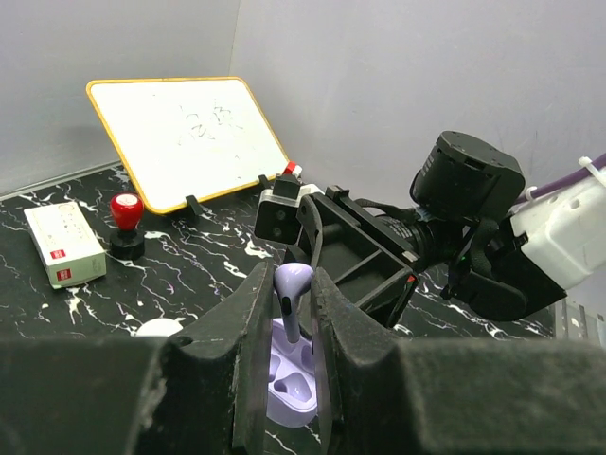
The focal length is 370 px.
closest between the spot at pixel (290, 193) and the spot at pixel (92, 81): The spot at pixel (290, 193).
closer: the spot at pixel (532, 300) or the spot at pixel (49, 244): The spot at pixel (532, 300).
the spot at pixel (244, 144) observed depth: 647 mm.
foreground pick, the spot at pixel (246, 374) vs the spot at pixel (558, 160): The spot at pixel (246, 374).
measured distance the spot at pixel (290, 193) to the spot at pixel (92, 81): 422 mm.
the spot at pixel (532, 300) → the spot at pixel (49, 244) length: 465 mm.
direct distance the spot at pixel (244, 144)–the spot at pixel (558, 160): 489 mm.
